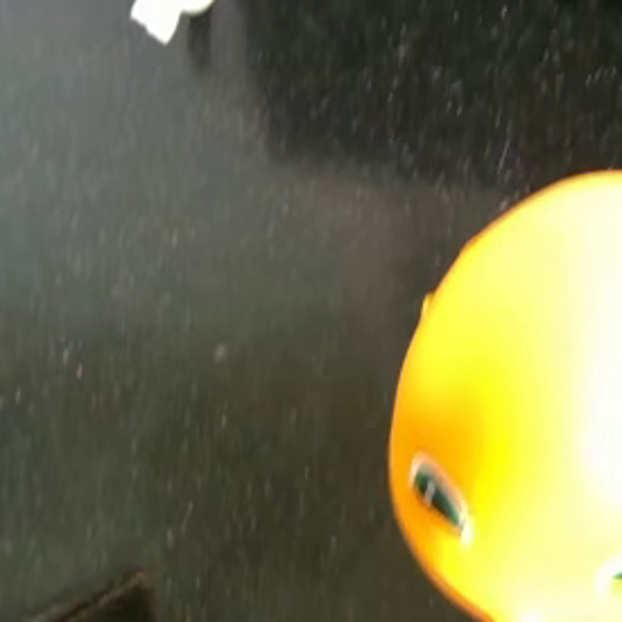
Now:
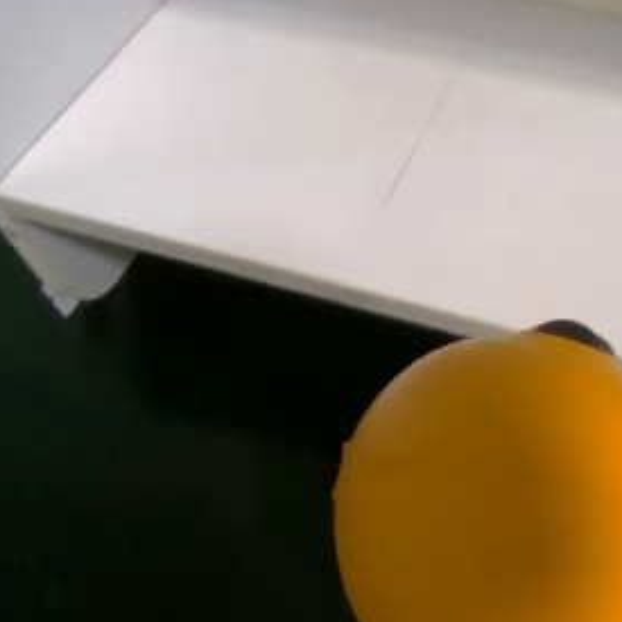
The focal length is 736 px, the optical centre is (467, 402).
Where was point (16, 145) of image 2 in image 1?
out of view
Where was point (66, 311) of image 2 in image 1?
[169, 32]
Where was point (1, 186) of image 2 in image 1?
out of view
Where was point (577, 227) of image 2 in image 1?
out of view
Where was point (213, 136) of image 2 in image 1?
out of view
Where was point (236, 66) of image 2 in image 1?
out of view
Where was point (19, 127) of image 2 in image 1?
out of view
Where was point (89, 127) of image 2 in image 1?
out of view
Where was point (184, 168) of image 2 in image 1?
out of view
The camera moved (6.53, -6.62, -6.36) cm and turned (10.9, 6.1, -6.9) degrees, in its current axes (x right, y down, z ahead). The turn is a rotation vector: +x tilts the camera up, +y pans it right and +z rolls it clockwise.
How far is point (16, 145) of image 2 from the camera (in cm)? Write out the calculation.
Same point in image 1: out of view, so can't triangulate
Depth by eye ~ 31.0 cm
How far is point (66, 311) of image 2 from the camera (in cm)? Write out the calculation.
Same point in image 1: (169, 32)
Lens distortion: small
With the camera's turn undone = (169, 32) rotated by (-10.9, -6.1, 6.9) degrees = (139, 146)
Disparity in y = 146 - 311 = -165 px
Pixels from centre = 146 - 402 = -256 px
Depth = (focal length * move down - pixels from centre * move ahead) / disparity = (736 * (-6.62) - (-256) * (-6.36)) / (-165) = (-4872.32 - 1628.16) / (-165) = -6500.48 / (-165) = 39.4 cm
